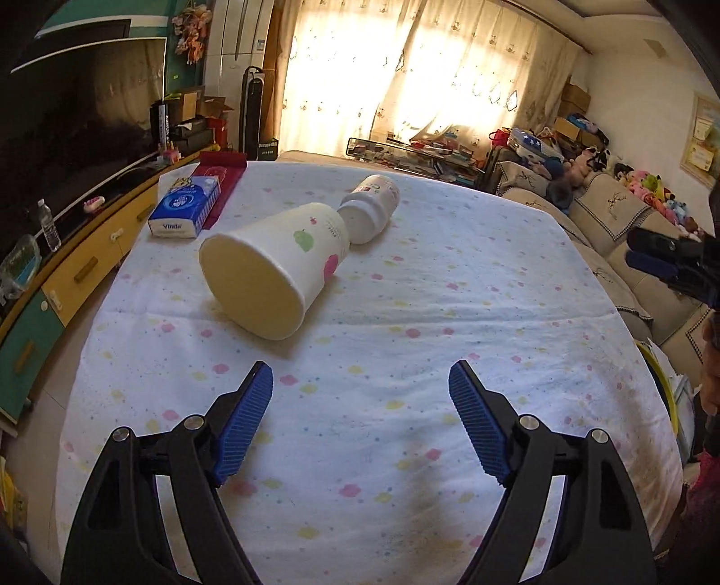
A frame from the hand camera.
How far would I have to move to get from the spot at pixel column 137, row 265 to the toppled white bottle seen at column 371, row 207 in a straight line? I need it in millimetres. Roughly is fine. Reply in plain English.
The direct distance between the spot at pixel column 137, row 265 and the toppled white bottle seen at column 371, row 207 works out to 216 millimetres.

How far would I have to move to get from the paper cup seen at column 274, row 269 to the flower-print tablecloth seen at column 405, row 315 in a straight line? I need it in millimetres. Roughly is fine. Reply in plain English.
The direct distance between the paper cup seen at column 274, row 269 and the flower-print tablecloth seen at column 405, row 315 works out to 109 millimetres.

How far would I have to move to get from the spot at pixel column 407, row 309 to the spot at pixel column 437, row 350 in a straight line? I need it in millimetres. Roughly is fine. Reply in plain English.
The direct distance between the spot at pixel column 407, row 309 and the spot at pixel column 437, row 350 works out to 40 millimetres.

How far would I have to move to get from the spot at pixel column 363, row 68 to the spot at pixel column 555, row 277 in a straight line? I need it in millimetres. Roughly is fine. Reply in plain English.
The direct distance between the spot at pixel column 363, row 68 and the spot at pixel column 555, row 277 works out to 2644 millimetres.

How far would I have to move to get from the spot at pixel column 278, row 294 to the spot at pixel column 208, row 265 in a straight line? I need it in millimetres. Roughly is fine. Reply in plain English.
The direct distance between the spot at pixel column 278, row 294 and the spot at pixel column 208, row 265 works out to 57 millimetres.

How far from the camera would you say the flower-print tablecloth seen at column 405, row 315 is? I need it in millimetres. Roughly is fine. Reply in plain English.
The distance from the camera to the flower-print tablecloth seen at column 405, row 315 is 203 millimetres.

